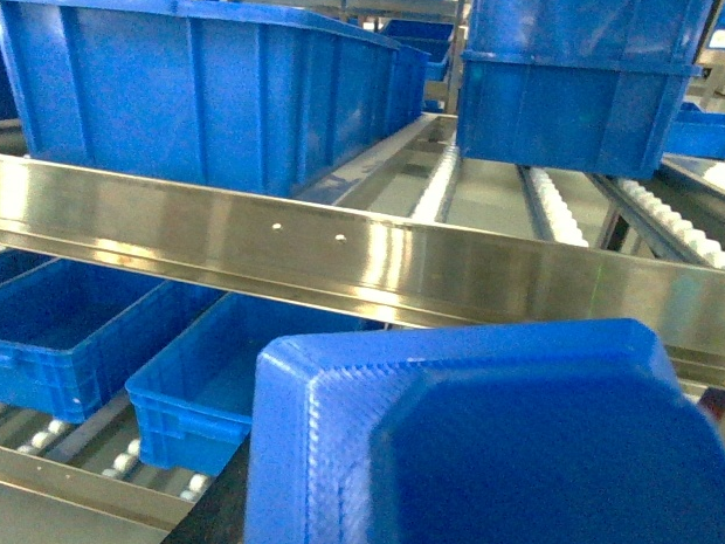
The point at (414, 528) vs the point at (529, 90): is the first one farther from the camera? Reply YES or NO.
NO.

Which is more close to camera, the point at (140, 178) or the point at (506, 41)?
The point at (140, 178).

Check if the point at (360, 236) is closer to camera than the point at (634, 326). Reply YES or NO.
NO.

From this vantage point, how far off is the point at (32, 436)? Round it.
Around 89 cm.

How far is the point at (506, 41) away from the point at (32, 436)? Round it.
Around 109 cm.

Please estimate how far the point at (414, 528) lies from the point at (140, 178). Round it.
Around 44 cm.

